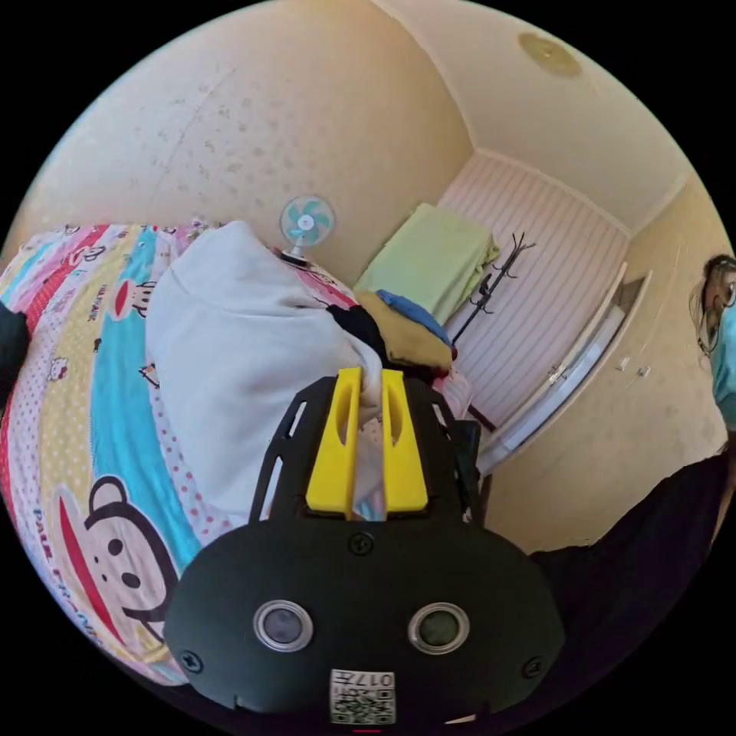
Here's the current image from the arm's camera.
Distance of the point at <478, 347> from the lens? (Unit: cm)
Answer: 260.9 centimetres
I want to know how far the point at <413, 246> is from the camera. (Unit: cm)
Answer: 236.0 centimetres
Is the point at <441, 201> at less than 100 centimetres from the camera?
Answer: no
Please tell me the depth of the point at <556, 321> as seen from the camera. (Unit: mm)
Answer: 2031 millimetres
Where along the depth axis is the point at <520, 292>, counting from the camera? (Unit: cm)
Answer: 220.3 centimetres
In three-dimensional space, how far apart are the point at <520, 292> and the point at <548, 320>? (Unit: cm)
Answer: 49.8 centimetres
